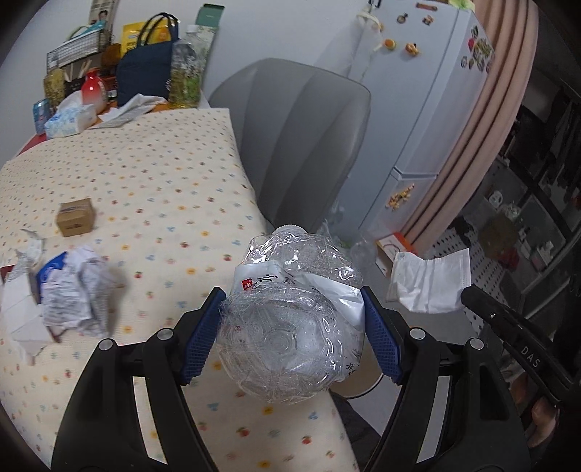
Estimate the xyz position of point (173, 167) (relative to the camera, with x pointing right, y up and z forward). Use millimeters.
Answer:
(-170, 95, 285)

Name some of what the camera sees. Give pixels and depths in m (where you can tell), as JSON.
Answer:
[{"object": "tissue pack", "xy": [69, 122]}, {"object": "crushed clear plastic bottle", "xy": [290, 320]}, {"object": "small cardboard box", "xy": [75, 217]}, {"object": "dotted table", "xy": [163, 174], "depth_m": 0.269}]

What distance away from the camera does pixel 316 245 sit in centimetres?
12.1

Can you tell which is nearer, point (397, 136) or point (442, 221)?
point (397, 136)

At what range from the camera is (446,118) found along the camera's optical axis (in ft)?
2.31

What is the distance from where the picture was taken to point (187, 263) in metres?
0.19

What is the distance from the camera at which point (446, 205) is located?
3.474 feet

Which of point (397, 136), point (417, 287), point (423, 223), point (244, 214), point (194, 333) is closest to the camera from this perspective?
point (194, 333)

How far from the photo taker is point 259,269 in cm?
11.1

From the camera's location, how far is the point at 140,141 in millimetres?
315

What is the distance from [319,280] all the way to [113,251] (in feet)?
0.67

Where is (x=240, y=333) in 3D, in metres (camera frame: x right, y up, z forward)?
(-0.024, -0.048, 0.097)

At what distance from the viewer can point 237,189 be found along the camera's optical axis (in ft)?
0.93

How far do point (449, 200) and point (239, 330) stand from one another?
1.35 meters

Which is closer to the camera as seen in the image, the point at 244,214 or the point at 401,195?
the point at 244,214

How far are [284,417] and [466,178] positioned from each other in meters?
1.31

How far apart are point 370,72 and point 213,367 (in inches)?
45.81

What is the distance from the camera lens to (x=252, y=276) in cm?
11.0
